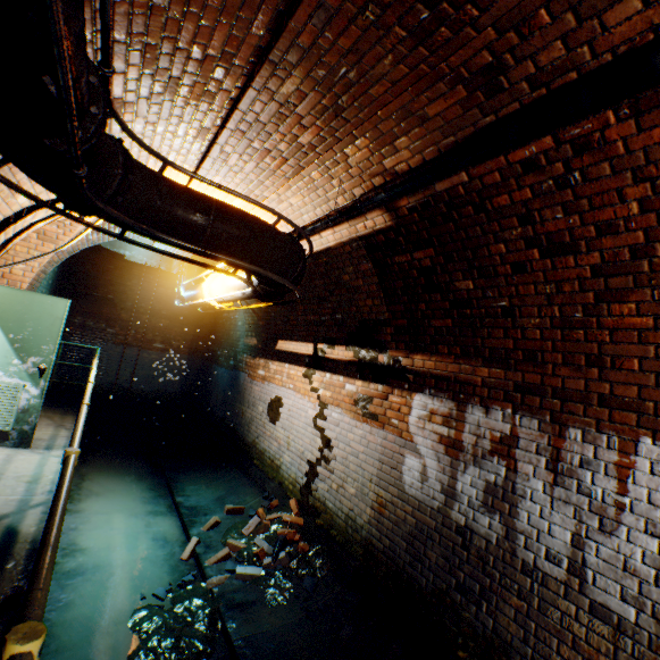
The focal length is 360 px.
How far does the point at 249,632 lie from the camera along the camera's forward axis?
3.64 metres

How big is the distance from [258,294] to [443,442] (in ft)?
8.32

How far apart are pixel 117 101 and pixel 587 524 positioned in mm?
4629

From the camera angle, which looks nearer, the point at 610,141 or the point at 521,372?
the point at 610,141

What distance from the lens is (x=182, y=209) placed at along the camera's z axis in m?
2.56

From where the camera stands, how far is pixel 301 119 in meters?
2.83

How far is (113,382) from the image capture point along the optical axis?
37.1 feet

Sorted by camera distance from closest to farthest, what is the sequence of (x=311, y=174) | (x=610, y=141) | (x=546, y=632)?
(x=610, y=141)
(x=546, y=632)
(x=311, y=174)

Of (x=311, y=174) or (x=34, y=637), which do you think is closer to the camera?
(x=34, y=637)

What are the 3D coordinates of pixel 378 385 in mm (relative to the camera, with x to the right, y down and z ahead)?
(611, 709, 4638)

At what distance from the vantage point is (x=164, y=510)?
6028 millimetres

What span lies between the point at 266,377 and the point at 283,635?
15.4ft

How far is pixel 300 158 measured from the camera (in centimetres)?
336

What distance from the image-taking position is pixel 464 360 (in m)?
3.64

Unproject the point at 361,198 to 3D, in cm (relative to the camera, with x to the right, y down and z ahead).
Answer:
(26, -110, 307)

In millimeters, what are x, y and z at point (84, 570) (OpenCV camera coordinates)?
(-2893, 2835, 4165)

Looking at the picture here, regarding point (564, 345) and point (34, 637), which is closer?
point (34, 637)

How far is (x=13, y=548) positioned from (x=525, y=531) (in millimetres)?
4093

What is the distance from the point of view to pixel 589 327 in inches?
106

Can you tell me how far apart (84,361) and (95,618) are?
9216 millimetres

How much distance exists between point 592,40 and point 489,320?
6.65ft

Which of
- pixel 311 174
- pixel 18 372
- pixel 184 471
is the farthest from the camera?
pixel 184 471

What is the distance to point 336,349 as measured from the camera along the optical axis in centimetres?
555
